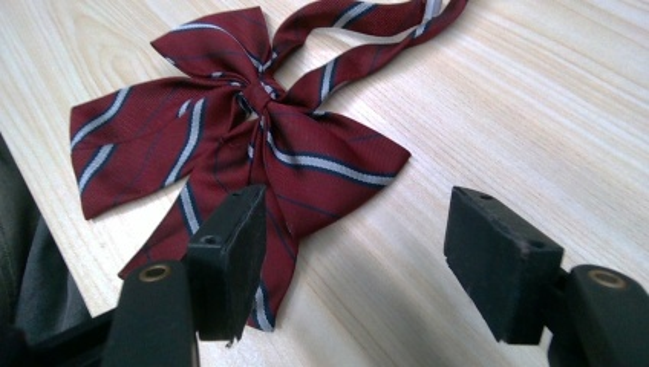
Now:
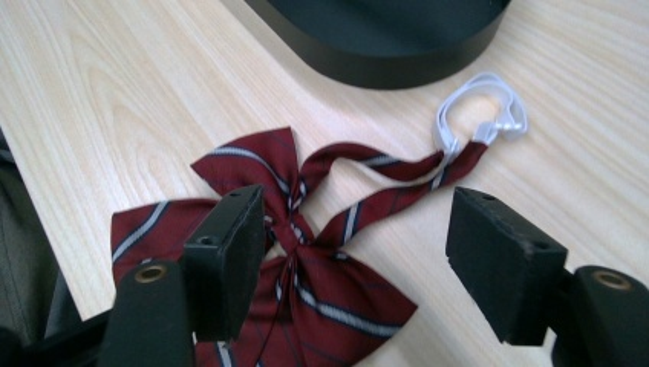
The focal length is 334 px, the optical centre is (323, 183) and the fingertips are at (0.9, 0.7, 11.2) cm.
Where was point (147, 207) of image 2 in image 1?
[108, 96]
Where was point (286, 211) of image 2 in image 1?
[256, 73]
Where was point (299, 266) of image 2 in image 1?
[271, 123]
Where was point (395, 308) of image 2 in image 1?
[385, 158]
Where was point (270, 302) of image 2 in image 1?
[242, 166]
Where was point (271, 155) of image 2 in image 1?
[240, 30]
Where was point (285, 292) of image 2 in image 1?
[258, 152]
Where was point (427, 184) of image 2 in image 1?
[409, 35]
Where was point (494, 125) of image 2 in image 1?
out of view
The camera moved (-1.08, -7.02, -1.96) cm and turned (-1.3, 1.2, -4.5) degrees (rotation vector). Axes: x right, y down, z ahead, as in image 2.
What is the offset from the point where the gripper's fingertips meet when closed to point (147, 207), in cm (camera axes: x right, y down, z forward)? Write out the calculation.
Same point in image 1: (108, 96)
Lens distortion: small
Corrected for the turn = (108, 96) rotated by (1.3, -1.2, 4.5) degrees = (104, 69)
Shift in y = 69 - 207 = -138 px
Pixels from centre = 69 - 183 = -114 px
Depth = (focal length * move down - pixels from centre * move ahead) / shift = (334 * (-7.02) - (-114) * (-1.96)) / (-138) = (-2344.68 - 223.44) / (-138) = -2568.12 / (-138) = 18.6 cm
Right of the camera = (x - centre x) * depth / focal length = (147 - 323) * 18.6 / 334 = -9.8 cm
Down from the camera = (y - centre y) * depth / focal length = (207 - 183) * 18.6 / 334 = 1.3 cm
From the fingertips = (right, down, depth) - fingertips = (-9.8, 1.3, 18.6) - (0.9, 0.7, 11.2) = (-10.7, 0.6, 7.4) cm
Between the fingers? no
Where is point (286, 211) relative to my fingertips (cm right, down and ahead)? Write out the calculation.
Same point in image 1: (256, 73)
Lens distortion: small
Corrected for the turn = (256, 73) rotated by (1.3, -1.2, 4.5) degrees = (257, 59)
Shift in y = 59 - 211 = -152 px
Pixels from centre = 59 - 183 = -124 px
Depth = (focal length * move down - pixels from centre * move ahead) / shift = (334 * (-7.02) - (-124) * (-1.96)) / (-152) = (-2344.68 - 243.04) / (-152) = -2587.72 / (-152) = 17.0 cm
Right of the camera = (x - centre x) * depth / focal length = (286 - 323) * 17.0 / 334 = -1.9 cm
Down from the camera = (y - centre y) * depth / focal length = (211 - 183) * 17.0 / 334 = 1.4 cm
From the fingertips = (right, down, depth) - fingertips = (-1.9, 1.4, 17.0) - (0.9, 0.7, 11.2) = (-2.8, 0.7, 5.8) cm
Between the fingers? no
